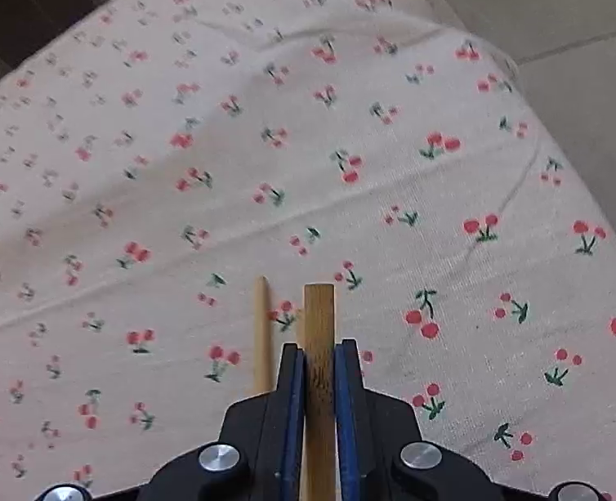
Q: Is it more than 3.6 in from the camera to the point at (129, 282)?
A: yes
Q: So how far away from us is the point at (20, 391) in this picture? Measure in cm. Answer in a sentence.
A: The estimated depth of the point at (20, 391) from the camera is 22.2 cm.
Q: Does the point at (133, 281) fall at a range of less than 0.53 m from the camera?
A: yes
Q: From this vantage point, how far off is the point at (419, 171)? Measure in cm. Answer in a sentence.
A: From the lens, the point at (419, 171) is about 20.6 cm away.
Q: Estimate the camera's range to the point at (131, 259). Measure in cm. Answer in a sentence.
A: From the viewpoint of this photo, the point at (131, 259) is 23.4 cm away.
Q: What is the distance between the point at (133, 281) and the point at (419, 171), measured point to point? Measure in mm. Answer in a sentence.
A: The distance of the point at (133, 281) from the point at (419, 171) is about 139 mm.
